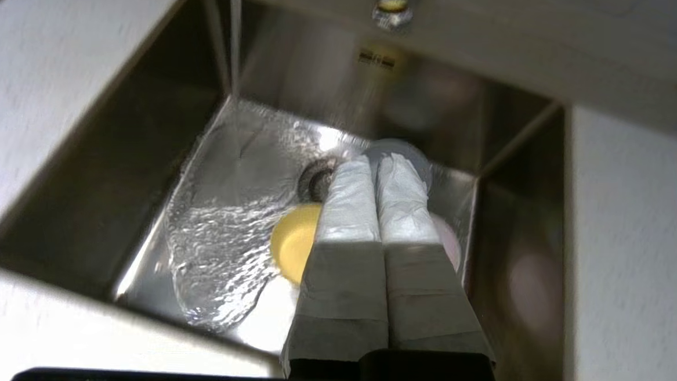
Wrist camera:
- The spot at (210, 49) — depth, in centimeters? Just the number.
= 56.2
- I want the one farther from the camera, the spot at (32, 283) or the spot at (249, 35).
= spot at (249, 35)
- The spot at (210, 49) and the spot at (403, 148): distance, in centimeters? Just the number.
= 33.6
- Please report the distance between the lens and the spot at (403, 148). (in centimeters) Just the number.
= 61.1
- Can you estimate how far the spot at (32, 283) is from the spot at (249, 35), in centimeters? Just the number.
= 41.5
